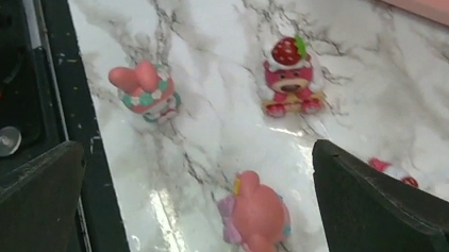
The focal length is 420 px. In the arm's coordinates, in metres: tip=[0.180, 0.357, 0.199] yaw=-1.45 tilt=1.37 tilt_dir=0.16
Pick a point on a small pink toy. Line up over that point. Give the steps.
Small pink toy: at (255, 216)
Where the gripper would land: (244, 225)
Offset right in the image ≈ 0.008 m
Offset up in the image ≈ 0.005 m
Image right, in the arm's axes = (cos(yaw), sin(yaw)) = (cos(-1.45), sin(-1.45)) = (0.121, -0.993)
Image up, in the arm's axes = (-sin(yaw), cos(yaw)) = (0.993, 0.121)
Move = offset right × image right + offset up × image up = 0.008 × (0.121, -0.993) + 0.005 × (0.993, 0.121) = (0.006, -0.007) m
Target = tip + move = (0.180, 0.357) + (0.006, -0.007) = (0.186, 0.350) m
Distance to move = √(0.006² + (-0.007)²) = 0.009 m
Lined up to begin with (within 0.02 m)? 0.009 < 0.02, so yes
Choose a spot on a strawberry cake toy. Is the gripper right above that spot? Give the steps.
Strawberry cake toy: at (290, 76)
Where the gripper would land: (244, 225)
Offset right in the image ≈ 0.039 m
Offset up in the image ≈ 0.105 m
Image right, in the arm's axes = (cos(yaw), sin(yaw)) = (cos(-1.45), sin(-1.45)) = (0.121, -0.993)
Image up, in the arm's axes = (-sin(yaw), cos(yaw)) = (0.993, 0.121)
Move = offset right × image right + offset up × image up = 0.039 × (0.121, -0.993) + 0.105 × (0.993, 0.121) = (0.109, -0.026) m
Target = tip + move = (0.180, 0.357) + (0.109, -0.026) = (0.289, 0.331) m
Distance to move = √(0.109² + (-0.026)²) = 0.112 m
Lined up (within 0.02 m)? 0.112 ≥ 0.02, so no
